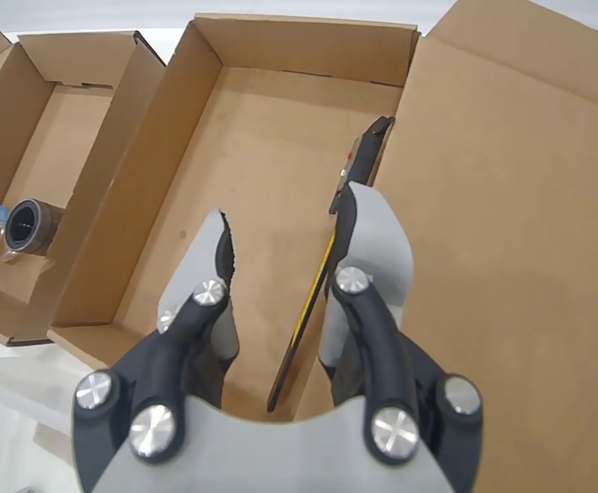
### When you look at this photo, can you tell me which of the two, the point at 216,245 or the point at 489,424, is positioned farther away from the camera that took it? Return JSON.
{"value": "point at 489,424"}

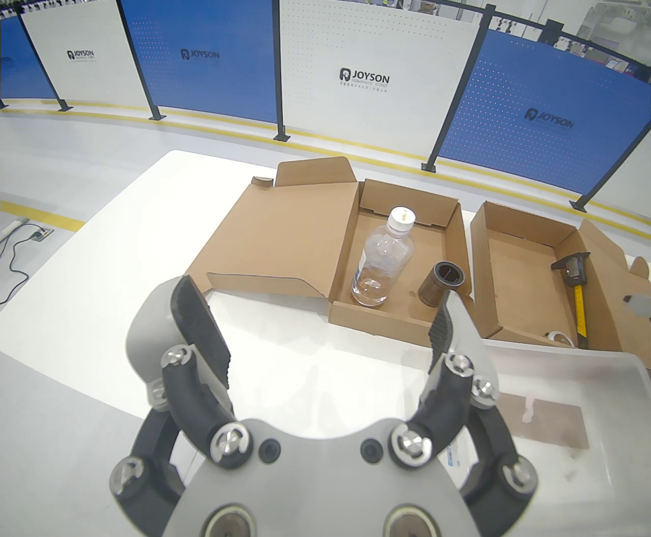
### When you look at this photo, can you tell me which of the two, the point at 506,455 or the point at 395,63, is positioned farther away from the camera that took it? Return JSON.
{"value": "point at 395,63"}

